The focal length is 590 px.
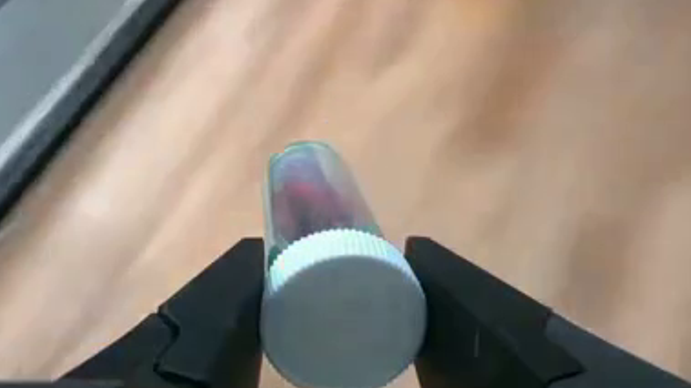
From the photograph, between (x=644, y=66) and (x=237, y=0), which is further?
(x=237, y=0)

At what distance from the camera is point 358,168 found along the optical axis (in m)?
0.38

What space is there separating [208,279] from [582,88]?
14.47 inches

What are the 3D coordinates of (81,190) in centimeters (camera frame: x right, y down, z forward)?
(-17.9, -0.2, 38.3)

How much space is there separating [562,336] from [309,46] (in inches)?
15.06

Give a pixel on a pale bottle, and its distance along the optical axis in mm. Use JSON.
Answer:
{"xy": [327, 279], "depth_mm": 86}

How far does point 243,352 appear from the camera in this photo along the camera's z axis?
0.262 feet

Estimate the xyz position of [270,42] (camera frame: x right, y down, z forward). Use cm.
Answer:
(-5.7, -11.3, 43.4)

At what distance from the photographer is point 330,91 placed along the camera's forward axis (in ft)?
1.34

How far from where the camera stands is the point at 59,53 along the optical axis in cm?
160.6

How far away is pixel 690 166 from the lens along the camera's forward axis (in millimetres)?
367

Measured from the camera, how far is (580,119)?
387 mm

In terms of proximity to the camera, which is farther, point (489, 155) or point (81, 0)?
point (81, 0)

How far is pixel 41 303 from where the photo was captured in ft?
1.14

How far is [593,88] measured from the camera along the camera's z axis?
397mm

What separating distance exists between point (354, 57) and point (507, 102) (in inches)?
4.32

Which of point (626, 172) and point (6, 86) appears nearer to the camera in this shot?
point (626, 172)

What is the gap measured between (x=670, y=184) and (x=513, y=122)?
0.311 ft
